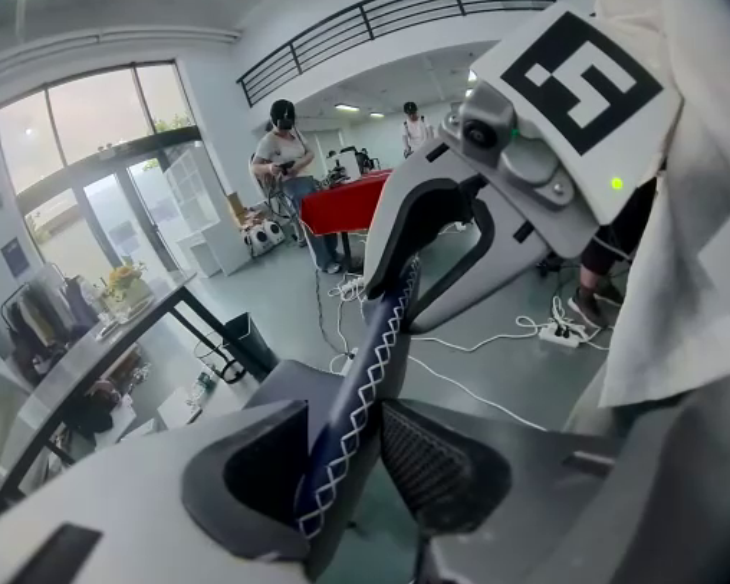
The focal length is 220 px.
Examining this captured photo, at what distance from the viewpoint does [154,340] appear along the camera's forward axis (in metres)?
1.860

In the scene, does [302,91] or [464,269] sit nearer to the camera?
[464,269]

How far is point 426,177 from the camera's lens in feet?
0.406

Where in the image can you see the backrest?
[364, 370]

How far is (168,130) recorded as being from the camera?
2.539 metres

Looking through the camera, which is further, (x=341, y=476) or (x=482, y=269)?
(x=482, y=269)

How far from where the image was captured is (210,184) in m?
2.539

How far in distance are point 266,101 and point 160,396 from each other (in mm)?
5438

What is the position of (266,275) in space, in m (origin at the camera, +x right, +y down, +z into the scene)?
(-1.208, -0.205, 2.503)

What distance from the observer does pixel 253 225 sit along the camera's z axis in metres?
3.608

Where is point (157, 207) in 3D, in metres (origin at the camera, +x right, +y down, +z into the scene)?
(-3.608, -1.503, 2.701)

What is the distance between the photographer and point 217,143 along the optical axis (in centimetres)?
327.9

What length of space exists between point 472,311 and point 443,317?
1.281m

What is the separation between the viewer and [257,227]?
3280 mm

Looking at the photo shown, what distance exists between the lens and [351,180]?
1.605 metres

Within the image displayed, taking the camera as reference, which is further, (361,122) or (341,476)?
(361,122)

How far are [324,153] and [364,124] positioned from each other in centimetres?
184.4

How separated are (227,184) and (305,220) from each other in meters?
3.511
